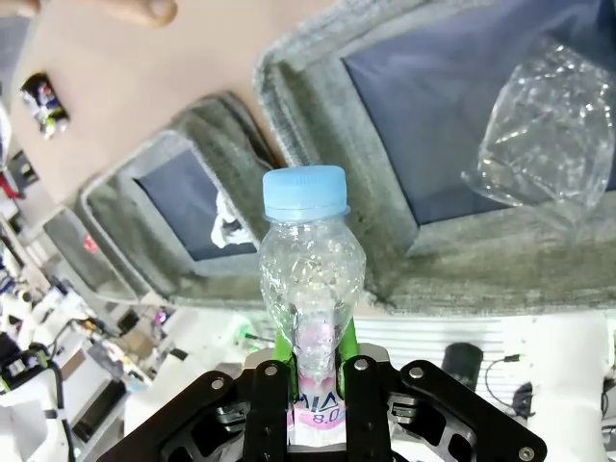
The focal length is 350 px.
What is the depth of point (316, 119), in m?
0.261
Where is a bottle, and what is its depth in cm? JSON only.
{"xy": [311, 255], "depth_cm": 11.5}
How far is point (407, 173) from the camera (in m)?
0.277
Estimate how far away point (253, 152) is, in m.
0.315
